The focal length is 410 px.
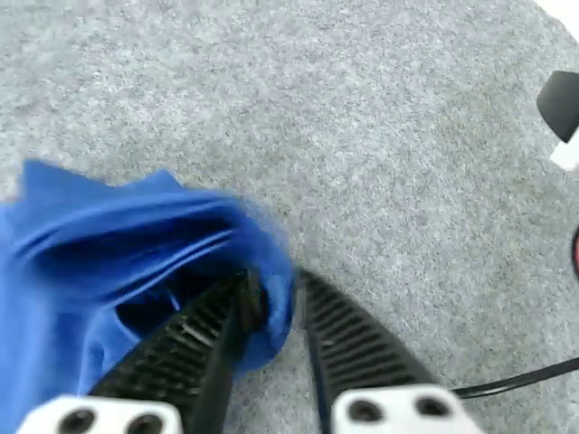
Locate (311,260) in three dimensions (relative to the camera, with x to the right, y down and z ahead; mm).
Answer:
(18, 27, 223)

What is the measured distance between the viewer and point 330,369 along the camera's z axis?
0.087 meters

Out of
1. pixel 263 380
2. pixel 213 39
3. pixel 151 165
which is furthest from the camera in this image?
pixel 213 39

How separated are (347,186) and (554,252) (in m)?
0.133

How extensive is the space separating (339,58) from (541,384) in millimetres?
231

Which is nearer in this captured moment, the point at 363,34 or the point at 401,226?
the point at 401,226

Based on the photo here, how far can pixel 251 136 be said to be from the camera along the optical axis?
0.813 ft

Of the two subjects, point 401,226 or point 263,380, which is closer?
point 263,380

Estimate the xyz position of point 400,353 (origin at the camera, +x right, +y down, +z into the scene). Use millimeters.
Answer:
(27, 31, 90)

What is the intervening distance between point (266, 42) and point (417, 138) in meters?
0.121

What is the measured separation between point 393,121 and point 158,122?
5.84 inches

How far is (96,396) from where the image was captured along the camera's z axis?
7.9 centimetres

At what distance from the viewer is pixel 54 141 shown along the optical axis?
228 millimetres

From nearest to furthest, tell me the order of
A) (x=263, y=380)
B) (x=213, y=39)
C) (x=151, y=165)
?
(x=263, y=380), (x=151, y=165), (x=213, y=39)

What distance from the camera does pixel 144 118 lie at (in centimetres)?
24.2

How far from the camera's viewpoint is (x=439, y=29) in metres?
0.314

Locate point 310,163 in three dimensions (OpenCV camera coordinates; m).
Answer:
(0.019, -0.029, 0.247)

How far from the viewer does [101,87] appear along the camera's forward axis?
0.808 feet

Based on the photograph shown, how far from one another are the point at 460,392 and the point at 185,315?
0.164 meters

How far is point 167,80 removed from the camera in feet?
0.840

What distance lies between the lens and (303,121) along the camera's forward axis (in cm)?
25.9

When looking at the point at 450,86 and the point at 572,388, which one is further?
the point at 450,86

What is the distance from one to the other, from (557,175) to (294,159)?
0.595 ft
